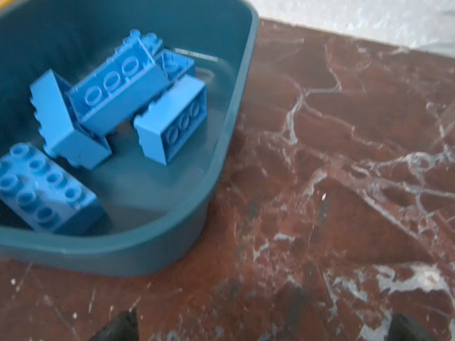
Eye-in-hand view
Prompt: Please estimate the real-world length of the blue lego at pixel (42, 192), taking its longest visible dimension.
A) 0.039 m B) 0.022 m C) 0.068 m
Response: C

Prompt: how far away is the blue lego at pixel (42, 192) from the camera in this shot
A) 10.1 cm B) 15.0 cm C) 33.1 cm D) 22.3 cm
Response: B

